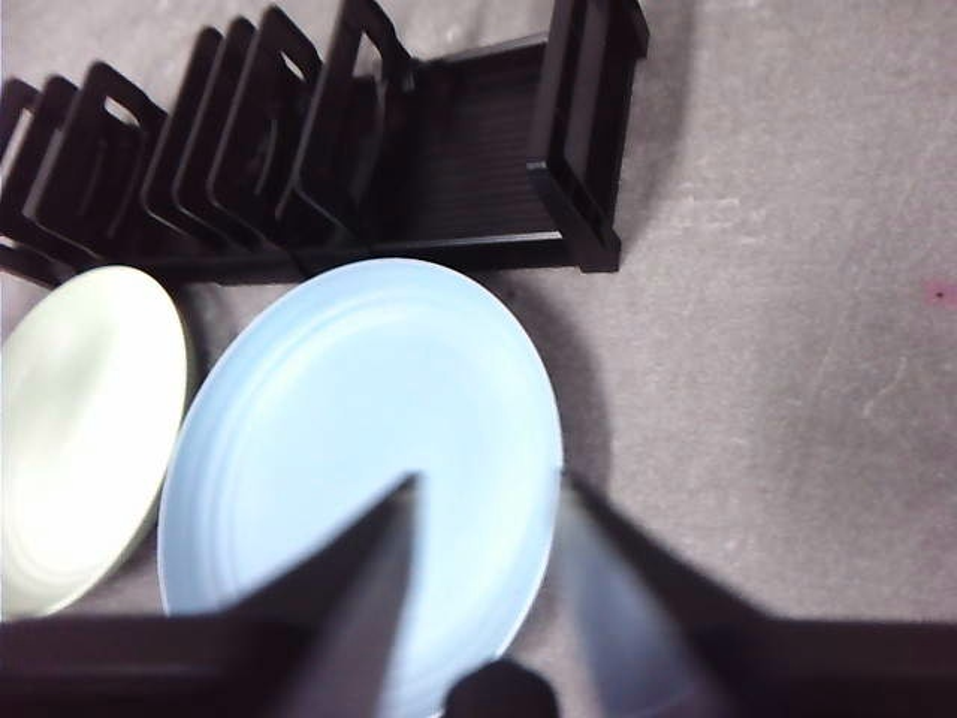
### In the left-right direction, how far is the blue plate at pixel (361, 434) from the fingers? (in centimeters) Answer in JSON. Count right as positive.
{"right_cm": -6.1}

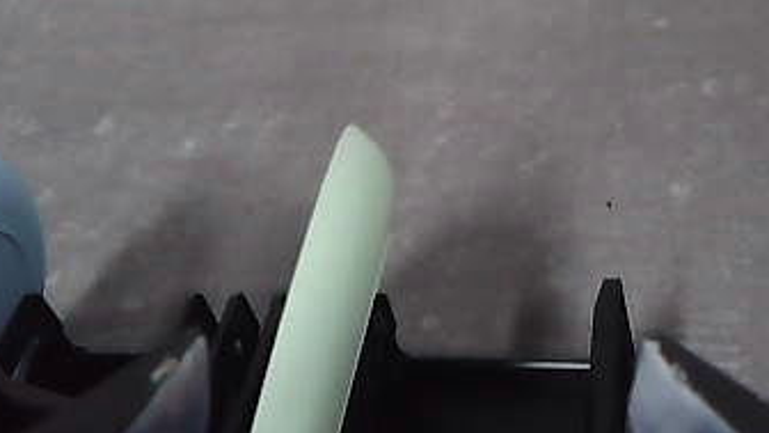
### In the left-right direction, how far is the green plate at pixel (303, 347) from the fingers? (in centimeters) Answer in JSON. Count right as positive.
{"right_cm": -4.1}

